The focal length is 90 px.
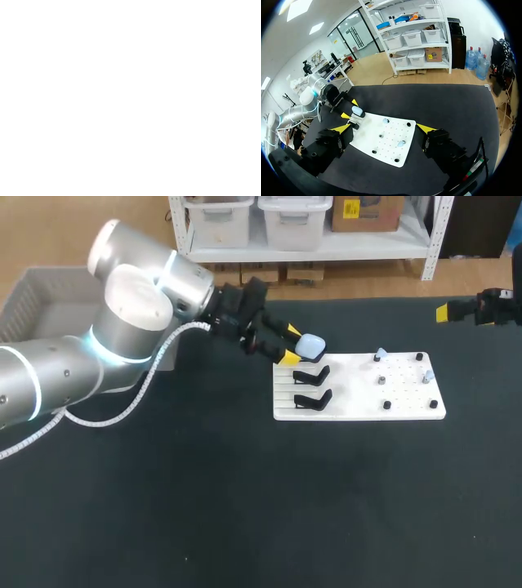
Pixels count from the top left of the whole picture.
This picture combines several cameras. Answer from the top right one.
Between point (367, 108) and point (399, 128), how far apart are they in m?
0.190

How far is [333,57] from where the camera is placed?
2816mm

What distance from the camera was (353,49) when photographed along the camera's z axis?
374.1cm

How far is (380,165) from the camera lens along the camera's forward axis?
0.204 metres

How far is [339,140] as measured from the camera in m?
0.065

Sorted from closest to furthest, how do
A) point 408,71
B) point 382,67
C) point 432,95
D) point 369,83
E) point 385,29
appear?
point 432,95
point 385,29
point 408,71
point 369,83
point 382,67

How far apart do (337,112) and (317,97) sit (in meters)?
0.175

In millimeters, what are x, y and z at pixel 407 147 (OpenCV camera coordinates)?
(61, 154, 215)

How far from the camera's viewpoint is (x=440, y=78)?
1.289 meters

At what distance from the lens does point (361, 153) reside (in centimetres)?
25.1

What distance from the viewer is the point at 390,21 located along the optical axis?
1.012 meters

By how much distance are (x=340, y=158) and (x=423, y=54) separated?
1647mm

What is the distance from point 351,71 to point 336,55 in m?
2.034

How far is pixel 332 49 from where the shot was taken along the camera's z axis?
146.10 inches

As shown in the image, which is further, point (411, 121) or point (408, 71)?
point (408, 71)

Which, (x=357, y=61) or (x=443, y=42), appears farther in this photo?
(x=357, y=61)

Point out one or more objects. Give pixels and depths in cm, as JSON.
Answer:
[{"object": "board", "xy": [384, 136], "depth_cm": 26.6}]

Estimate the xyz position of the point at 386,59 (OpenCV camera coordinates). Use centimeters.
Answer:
(0.0, -119.5, 267.6)
